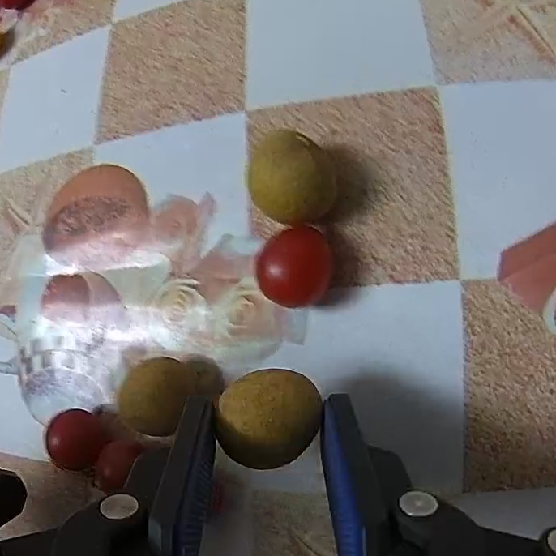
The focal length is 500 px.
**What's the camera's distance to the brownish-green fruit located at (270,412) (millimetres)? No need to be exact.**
112 millimetres

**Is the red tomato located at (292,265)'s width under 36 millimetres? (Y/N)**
Y

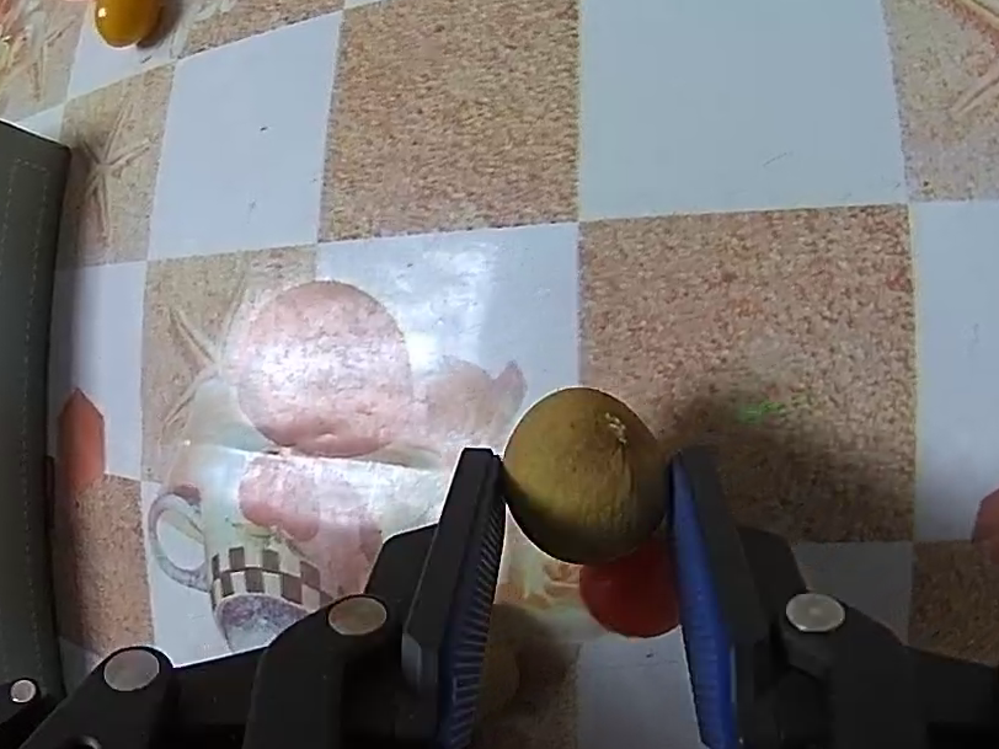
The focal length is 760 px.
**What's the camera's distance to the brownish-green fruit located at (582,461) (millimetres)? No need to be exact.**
108 millimetres

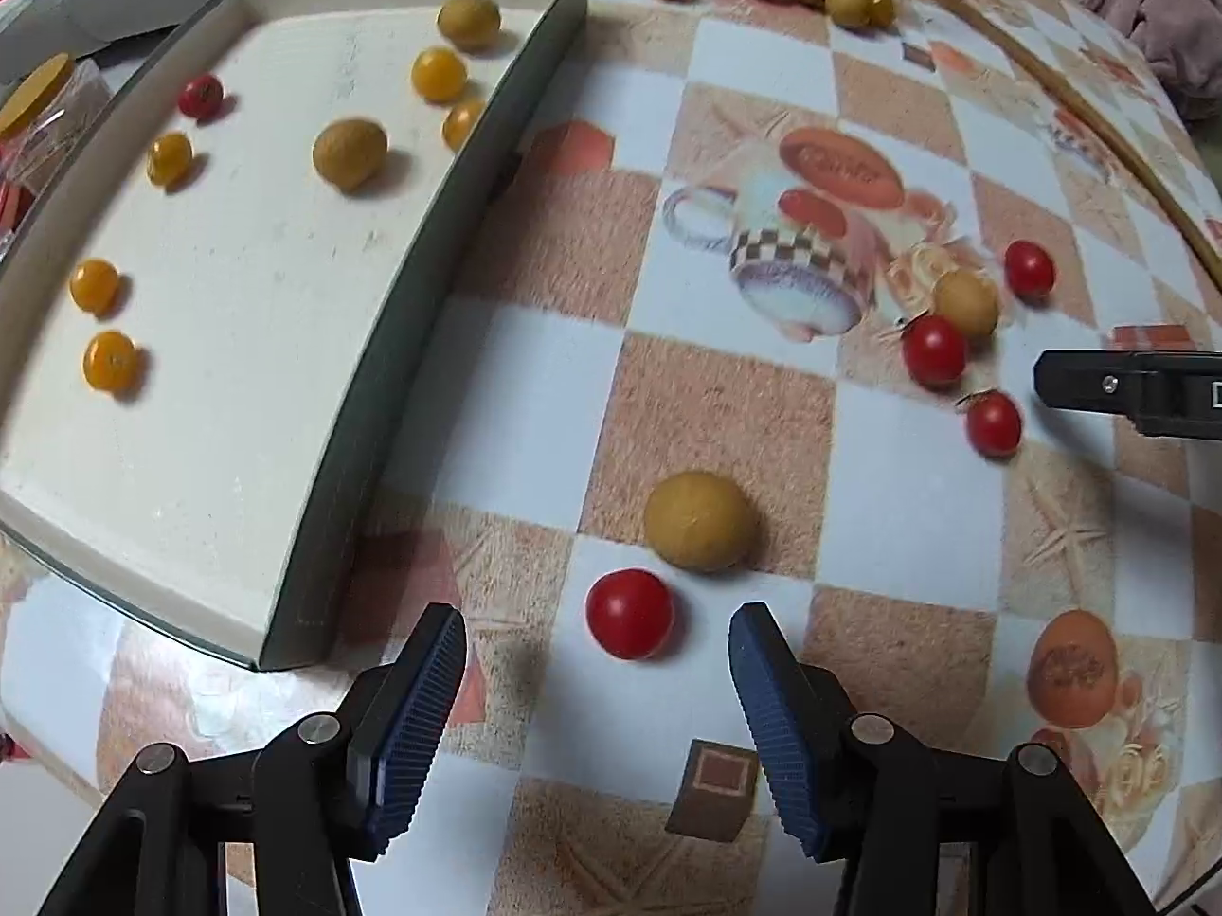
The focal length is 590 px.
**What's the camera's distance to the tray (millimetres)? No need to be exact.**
145 millimetres

